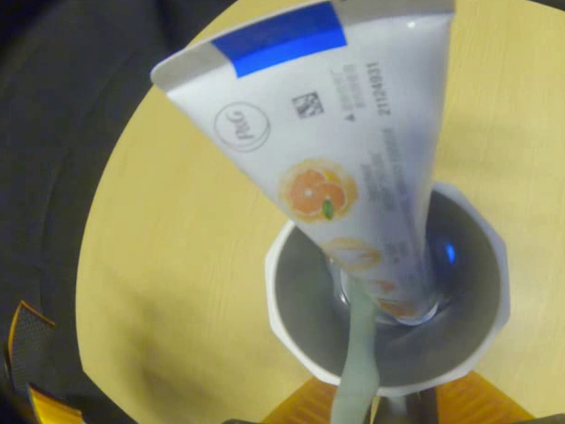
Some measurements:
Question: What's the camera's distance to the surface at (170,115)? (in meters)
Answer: 0.331 m

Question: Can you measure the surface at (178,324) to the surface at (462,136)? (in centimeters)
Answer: 30.3 cm

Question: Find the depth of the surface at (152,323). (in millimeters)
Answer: 270 mm

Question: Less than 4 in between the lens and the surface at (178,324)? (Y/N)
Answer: N

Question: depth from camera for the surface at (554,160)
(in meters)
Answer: 0.138 m

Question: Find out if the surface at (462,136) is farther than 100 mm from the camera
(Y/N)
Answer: Y

